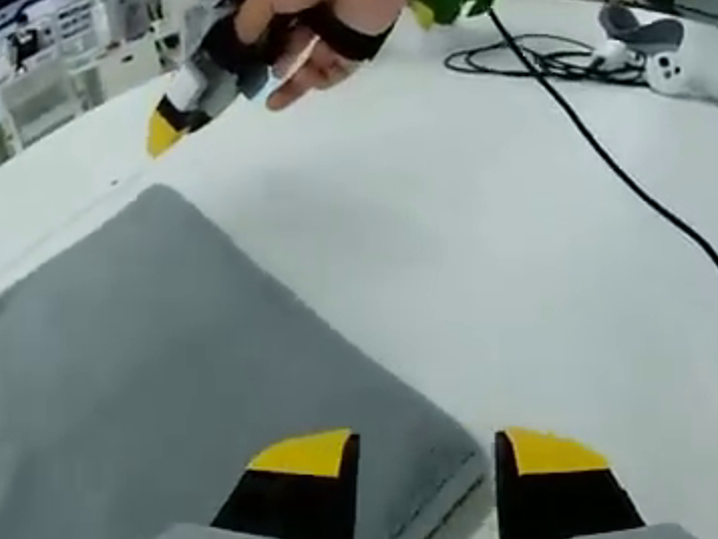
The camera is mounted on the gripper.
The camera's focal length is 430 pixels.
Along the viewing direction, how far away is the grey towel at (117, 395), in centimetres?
Approx. 20.3 centimetres.
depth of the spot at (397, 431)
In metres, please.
Approx. 0.168 metres.
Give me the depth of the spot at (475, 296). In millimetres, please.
Approx. 218 millimetres.
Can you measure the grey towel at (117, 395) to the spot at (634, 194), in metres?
Approx. 0.365 metres.
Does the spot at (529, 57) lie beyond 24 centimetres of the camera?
Yep.
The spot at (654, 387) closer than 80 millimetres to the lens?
Nope.
